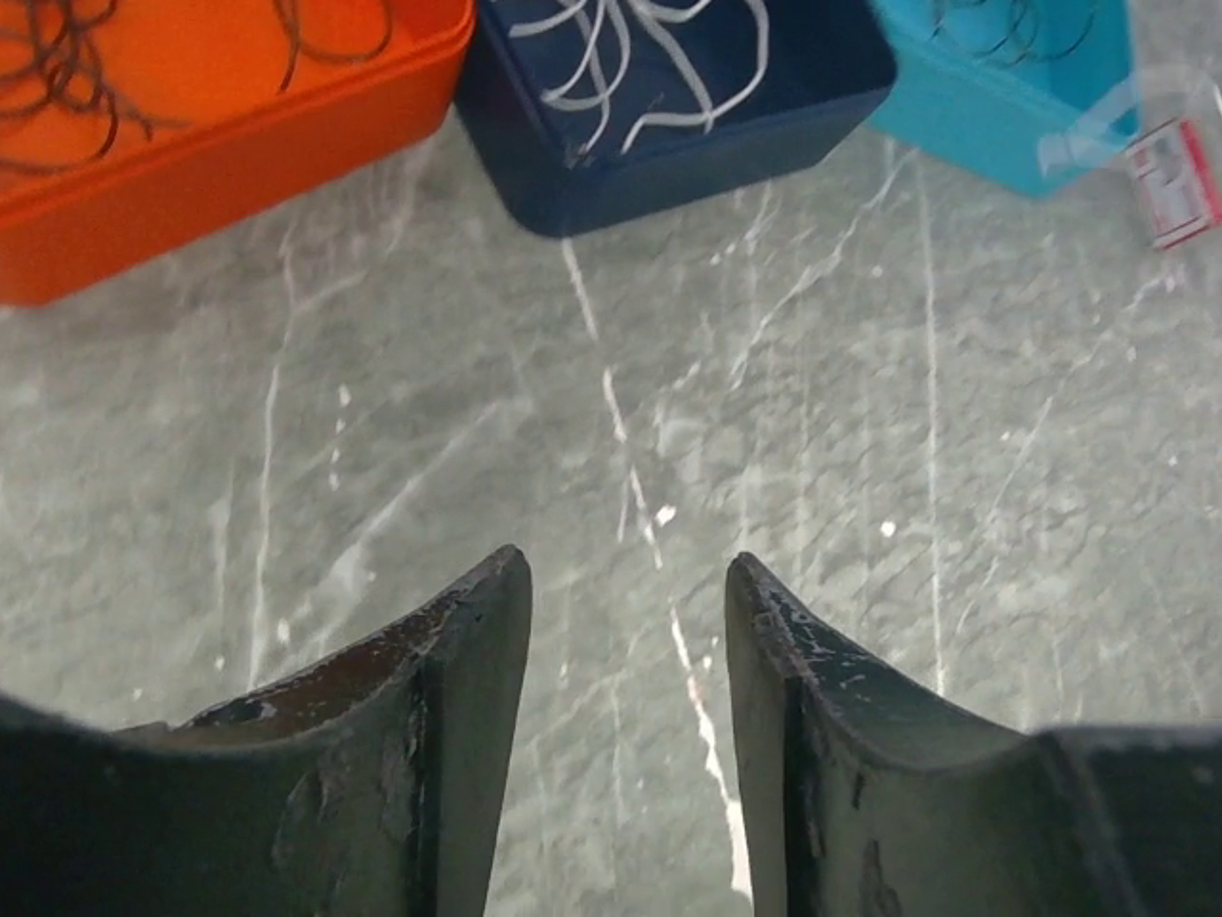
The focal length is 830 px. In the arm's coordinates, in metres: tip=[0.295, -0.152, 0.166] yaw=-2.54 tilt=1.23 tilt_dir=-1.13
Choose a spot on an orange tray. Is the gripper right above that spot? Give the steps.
Orange tray: pixel (23, 234)
Spot straight below the gripper: (453, 635)
Offset right in the image ~ -0.134 m
Offset up in the image ~ 0.096 m
Image right, in the arm's axes = (cos(yaw), sin(yaw)) = (cos(-2.54), sin(-2.54)) = (-0.824, -0.566)
Image up, in the arm's axes = (-sin(yaw), cos(yaw)) = (0.566, -0.824)
Move = offset right * image right + offset up * image up = -0.134 * (-0.824, -0.566) + 0.096 * (0.566, -0.824) = (0.165, -0.003) m
Target = tip + move = (0.295, -0.152) + (0.165, -0.003) = (0.460, -0.155) m
Length of the move = sqrt(0.165**2 + (-0.003)**2) = 0.165 m
Lined up (within 0.02 m)? 0.165 >= 0.02, so no
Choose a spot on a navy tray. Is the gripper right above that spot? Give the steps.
Navy tray: pixel (575, 190)
Spot straight below the gripper: (453, 635)
Offset right in the image ~ 0.023 m
Offset up in the image ~ 0.160 m
Image right, in the arm's axes = (cos(yaw), sin(yaw)) = (cos(-2.54), sin(-2.54)) = (-0.824, -0.566)
Image up, in the arm's axes = (-sin(yaw), cos(yaw)) = (0.566, -0.824)
Move = offset right * image right + offset up * image up = 0.023 * (-0.824, -0.566) + 0.160 * (0.566, -0.824) = (0.072, -0.145) m
Target = tip + move = (0.295, -0.152) + (0.072, -0.145) = (0.367, -0.297) m
Length of the move = sqrt(0.072**2 + (-0.145)**2) = 0.162 m
Lined up (within 0.02 m)? 0.162 >= 0.02, so no
